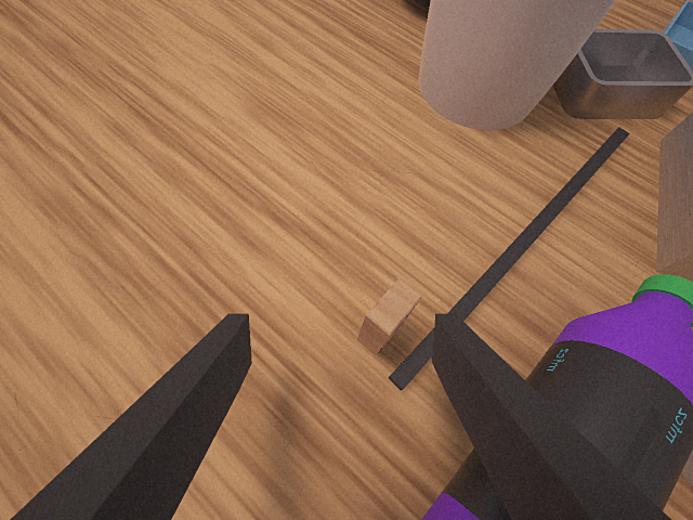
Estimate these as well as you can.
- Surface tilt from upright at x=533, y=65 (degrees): 3 degrees
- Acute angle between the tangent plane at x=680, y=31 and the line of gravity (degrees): 89 degrees
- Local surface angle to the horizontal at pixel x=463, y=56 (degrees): 86 degrees
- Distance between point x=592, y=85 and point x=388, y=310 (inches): 10.5 in
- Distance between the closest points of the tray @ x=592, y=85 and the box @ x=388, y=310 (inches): 9.8 in
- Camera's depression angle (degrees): 64 degrees
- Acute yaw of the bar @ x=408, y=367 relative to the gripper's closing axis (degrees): 45 degrees
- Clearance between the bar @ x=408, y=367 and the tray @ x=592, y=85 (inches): 0.6 in
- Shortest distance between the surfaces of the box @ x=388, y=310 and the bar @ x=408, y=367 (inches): 0.5 in
